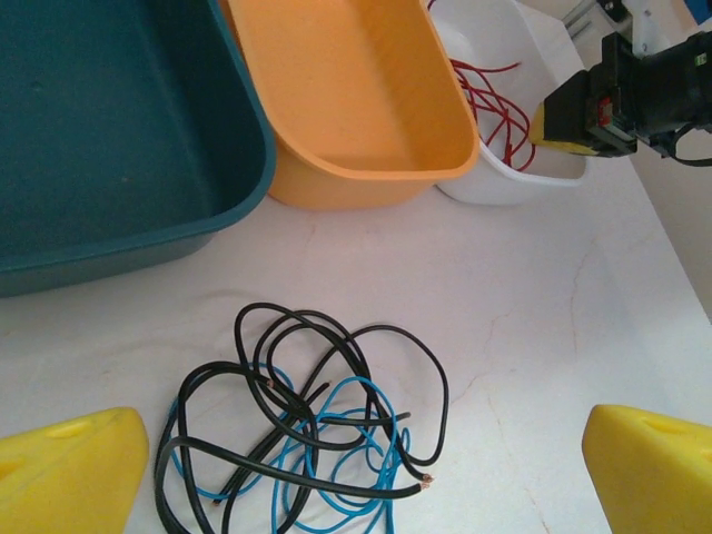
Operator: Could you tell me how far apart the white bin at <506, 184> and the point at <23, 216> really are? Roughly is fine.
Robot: Around 0.31 metres
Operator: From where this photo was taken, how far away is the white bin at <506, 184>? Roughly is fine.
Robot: Around 0.34 metres
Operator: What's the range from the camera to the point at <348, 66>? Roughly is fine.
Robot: Around 0.36 metres
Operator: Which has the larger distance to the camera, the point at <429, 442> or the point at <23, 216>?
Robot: The point at <429, 442>
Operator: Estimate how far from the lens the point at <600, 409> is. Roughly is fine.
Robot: Around 0.09 metres
